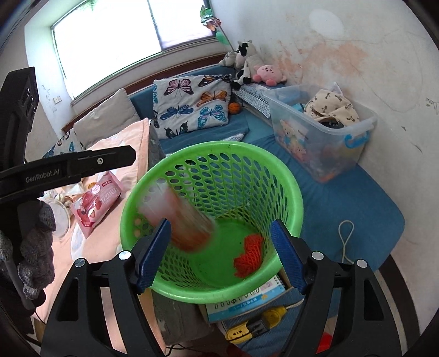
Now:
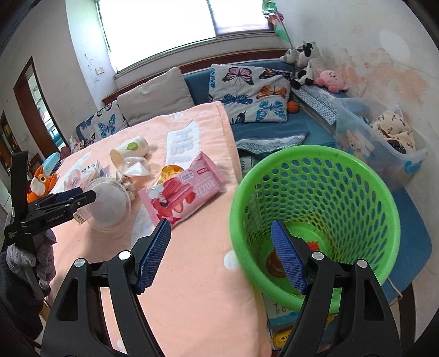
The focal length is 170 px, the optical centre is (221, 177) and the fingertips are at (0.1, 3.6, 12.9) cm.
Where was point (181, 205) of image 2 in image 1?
[93, 212]
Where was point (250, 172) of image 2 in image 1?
[142, 178]
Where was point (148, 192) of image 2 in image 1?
[74, 204]
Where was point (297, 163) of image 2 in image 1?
[192, 162]
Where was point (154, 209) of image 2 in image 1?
[79, 217]
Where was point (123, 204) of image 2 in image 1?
[65, 218]
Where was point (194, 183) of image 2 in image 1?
[100, 193]
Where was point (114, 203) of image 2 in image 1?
[59, 219]
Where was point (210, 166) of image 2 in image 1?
[113, 178]
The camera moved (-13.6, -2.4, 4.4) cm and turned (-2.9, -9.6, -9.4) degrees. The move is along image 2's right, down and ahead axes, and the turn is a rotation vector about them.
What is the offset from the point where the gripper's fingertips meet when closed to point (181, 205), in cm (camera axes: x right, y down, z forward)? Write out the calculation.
In image 1: (93, 212)
Lens distortion: too large to triangulate
Depth by eye ≈ 22.7 cm
Right of the camera ≈ -5.4 cm
Down from the camera ≈ 4.0 cm
Offset = (right, down, depth) - fingertips = (-5.4, 4.0, 22.7) - (0.1, 3.6, 12.9) = (-5.5, 0.4, 9.8) cm
Between the fingers? no
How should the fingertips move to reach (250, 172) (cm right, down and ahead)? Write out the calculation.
In image 1: (142, 178)
Lens distortion: too large to triangulate
Depth by eye ≈ 25.8 cm
Right of the camera ≈ 4.6 cm
Down from the camera ≈ -0.7 cm
Offset = (right, down, depth) - fingertips = (4.6, -0.7, 25.8) - (0.1, 3.6, 12.9) = (4.5, -4.3, 12.9) cm
Between the fingers? no
